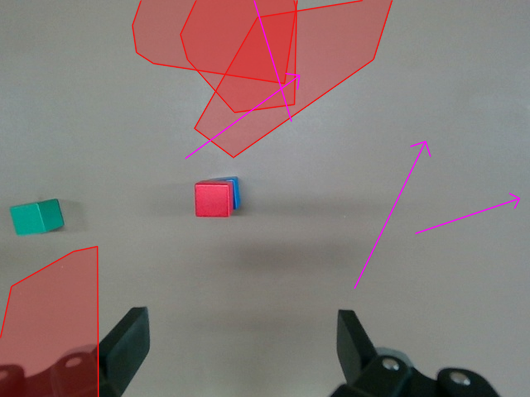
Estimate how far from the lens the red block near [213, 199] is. about 457 millimetres
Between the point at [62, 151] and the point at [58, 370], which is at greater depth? the point at [62, 151]
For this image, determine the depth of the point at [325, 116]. about 532 millimetres
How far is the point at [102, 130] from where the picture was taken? about 543 millimetres
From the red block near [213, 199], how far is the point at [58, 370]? about 360 millimetres
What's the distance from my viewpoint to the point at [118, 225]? about 568 millimetres
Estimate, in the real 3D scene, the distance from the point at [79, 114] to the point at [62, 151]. about 71 millimetres
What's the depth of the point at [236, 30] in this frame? about 514 millimetres
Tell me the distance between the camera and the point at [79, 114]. about 540 millimetres
